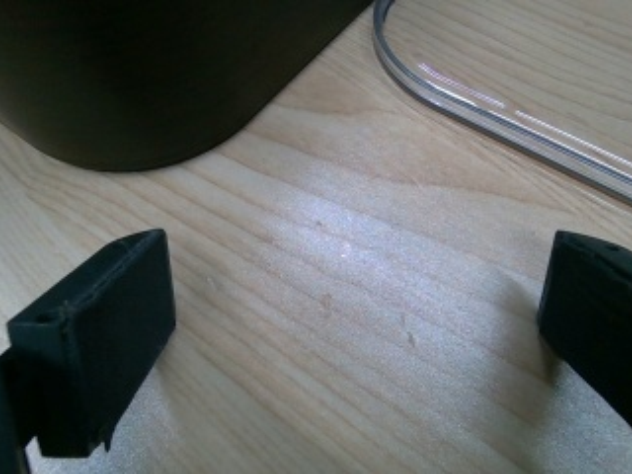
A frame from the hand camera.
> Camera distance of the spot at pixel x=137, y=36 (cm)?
8.5 cm
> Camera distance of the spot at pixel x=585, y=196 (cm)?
11.4 cm
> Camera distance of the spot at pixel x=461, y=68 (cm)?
13.5 cm
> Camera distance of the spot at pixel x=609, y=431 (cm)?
8.9 cm
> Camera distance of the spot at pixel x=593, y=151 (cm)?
12.1 cm
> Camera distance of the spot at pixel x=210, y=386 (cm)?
9.3 cm
